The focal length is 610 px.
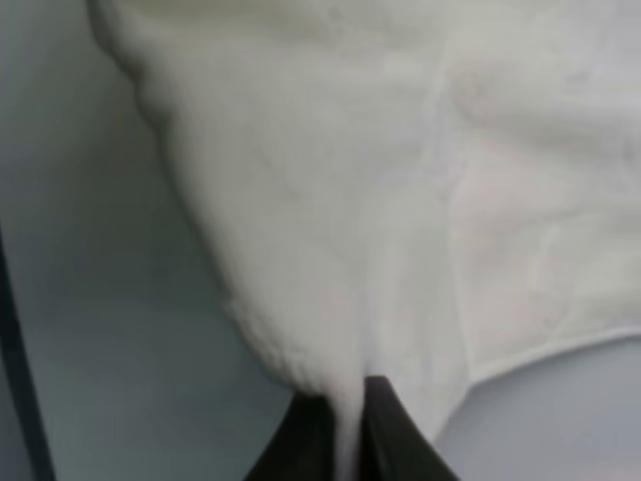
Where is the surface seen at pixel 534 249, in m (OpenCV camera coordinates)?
(0.083, 0.002, 0.241)

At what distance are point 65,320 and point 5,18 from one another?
101 mm

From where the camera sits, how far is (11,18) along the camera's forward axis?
188 millimetres

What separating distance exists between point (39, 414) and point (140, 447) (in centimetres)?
3.9

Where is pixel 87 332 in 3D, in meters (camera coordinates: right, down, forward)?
(-0.084, 0.032, 0.220)

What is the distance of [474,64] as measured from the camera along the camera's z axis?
0.21 meters

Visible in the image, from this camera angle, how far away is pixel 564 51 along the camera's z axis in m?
0.22

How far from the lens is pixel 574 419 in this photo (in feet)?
0.87

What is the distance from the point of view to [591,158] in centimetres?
23.1

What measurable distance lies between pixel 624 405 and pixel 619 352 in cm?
2.8

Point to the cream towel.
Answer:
(331,200)

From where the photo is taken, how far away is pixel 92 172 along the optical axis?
20.5 centimetres

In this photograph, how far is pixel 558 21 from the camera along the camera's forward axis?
0.22 meters

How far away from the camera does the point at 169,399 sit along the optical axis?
0.761ft

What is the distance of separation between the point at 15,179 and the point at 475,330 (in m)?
0.17
